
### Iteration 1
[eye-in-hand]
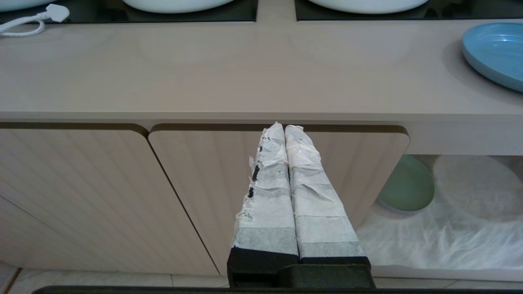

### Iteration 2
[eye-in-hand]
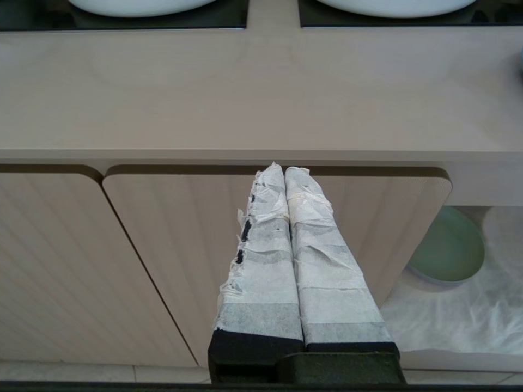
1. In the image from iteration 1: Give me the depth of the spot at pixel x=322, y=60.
45.1 cm.
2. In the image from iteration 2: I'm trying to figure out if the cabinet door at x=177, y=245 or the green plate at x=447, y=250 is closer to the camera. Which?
The cabinet door.
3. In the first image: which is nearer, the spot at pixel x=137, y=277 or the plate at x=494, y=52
The plate at x=494, y=52.
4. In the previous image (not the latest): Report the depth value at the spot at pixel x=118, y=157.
46.1 cm.
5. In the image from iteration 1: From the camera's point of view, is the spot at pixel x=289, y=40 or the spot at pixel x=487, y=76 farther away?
The spot at pixel x=289, y=40.
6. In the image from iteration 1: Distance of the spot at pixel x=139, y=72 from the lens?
44.4 cm.
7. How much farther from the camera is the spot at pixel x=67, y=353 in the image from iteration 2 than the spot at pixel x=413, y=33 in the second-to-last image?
48.0 cm.
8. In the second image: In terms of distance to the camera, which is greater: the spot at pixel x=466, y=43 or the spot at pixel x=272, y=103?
The spot at pixel x=466, y=43.
